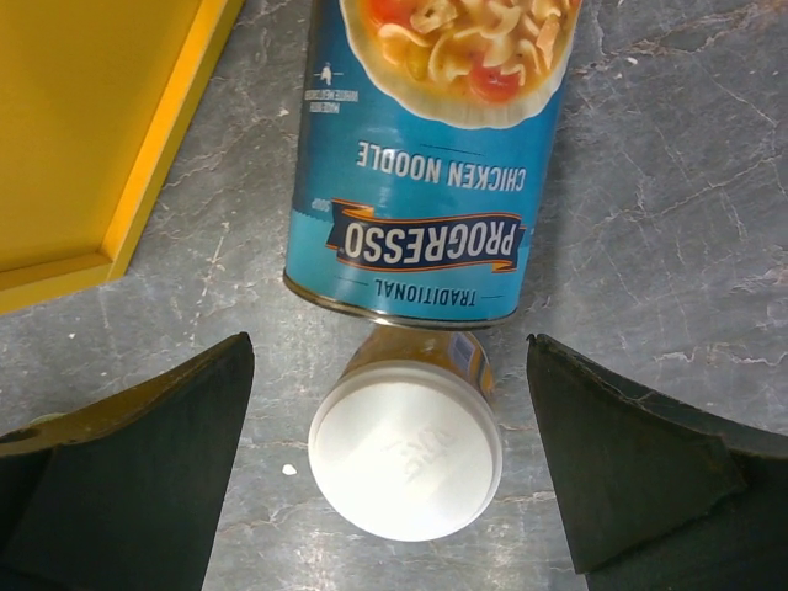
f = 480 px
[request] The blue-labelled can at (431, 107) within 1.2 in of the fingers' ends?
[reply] no
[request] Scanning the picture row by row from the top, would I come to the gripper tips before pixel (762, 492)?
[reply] yes
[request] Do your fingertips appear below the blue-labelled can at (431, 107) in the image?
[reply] yes
